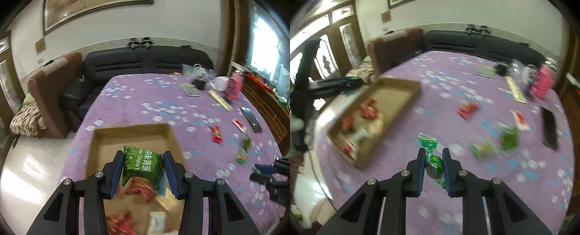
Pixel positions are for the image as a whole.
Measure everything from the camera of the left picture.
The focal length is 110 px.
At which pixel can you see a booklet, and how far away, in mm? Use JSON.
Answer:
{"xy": [190, 89], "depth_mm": 492}

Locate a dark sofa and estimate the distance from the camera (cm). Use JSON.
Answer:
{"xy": [145, 61], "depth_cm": 122.7}

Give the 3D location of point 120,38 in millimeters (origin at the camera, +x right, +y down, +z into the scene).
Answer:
(-318, -1215, 1194)

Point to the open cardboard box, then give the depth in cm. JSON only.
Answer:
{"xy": [130, 134], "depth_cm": 29.6}

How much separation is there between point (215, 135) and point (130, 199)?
0.940ft

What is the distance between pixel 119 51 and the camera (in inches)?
46.11

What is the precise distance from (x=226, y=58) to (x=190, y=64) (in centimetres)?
62.2

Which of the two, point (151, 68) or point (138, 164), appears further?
point (151, 68)

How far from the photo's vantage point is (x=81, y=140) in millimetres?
288

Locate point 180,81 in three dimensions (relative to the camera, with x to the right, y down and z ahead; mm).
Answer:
(208, -241, 560)

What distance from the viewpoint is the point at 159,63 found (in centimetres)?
124.6

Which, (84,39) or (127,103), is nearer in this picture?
(127,103)

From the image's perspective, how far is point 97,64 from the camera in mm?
1227

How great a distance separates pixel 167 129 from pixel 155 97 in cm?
20.2

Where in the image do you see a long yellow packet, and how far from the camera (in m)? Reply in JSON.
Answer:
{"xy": [219, 99], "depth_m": 0.419}

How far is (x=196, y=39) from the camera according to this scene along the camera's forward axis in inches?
45.15

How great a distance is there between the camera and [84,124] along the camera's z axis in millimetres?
331

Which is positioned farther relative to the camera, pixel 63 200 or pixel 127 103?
pixel 127 103

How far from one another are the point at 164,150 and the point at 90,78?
1.44 meters

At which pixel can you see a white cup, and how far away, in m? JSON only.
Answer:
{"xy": [221, 83], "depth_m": 0.457}

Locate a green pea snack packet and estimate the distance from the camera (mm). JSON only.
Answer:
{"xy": [144, 165], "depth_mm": 97}

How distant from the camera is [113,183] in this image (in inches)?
2.73

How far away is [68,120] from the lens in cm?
118.0
